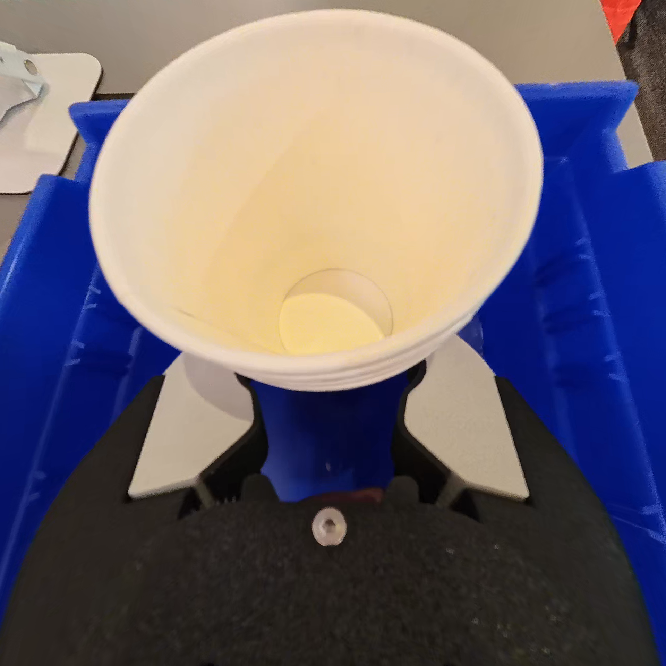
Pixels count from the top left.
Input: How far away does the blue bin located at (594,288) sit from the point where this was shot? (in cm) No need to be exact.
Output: 10
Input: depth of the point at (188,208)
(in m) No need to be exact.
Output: 0.08
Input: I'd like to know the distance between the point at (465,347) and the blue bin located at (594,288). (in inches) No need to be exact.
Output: 2
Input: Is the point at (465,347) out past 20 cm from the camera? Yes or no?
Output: No.
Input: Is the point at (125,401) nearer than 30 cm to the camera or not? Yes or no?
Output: Yes.
